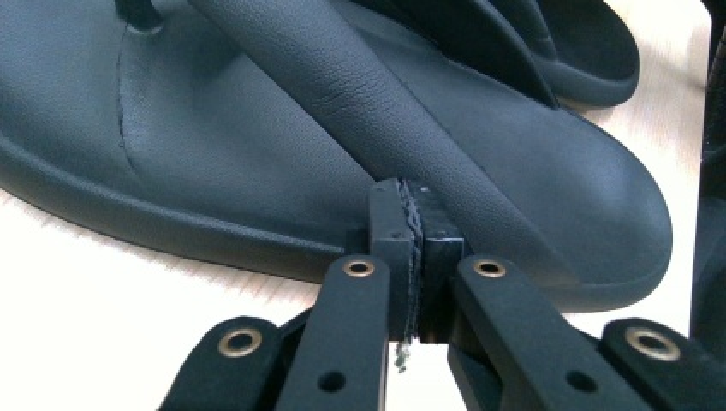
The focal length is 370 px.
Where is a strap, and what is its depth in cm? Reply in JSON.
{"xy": [343, 95], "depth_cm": 9.0}
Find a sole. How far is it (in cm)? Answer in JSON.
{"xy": [172, 161], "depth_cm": 10.3}
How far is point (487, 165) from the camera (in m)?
0.171
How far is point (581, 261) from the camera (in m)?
0.155
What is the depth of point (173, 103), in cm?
11.3
